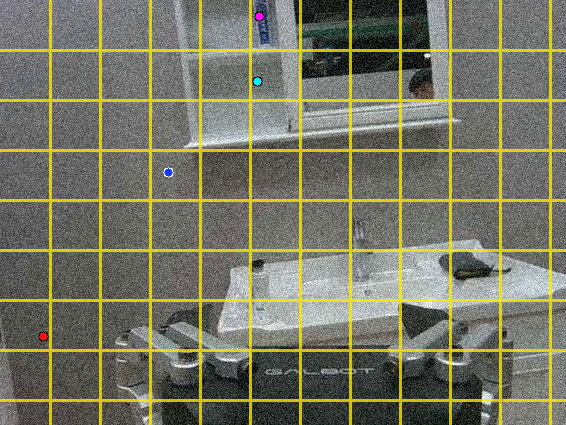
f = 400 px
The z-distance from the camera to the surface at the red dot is 1174 mm.
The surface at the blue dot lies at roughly 1158 mm from the camera.
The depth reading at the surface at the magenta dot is 1103 mm.
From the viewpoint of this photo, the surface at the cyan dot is 1138 mm away.
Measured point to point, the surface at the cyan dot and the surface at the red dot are 982 mm apart.
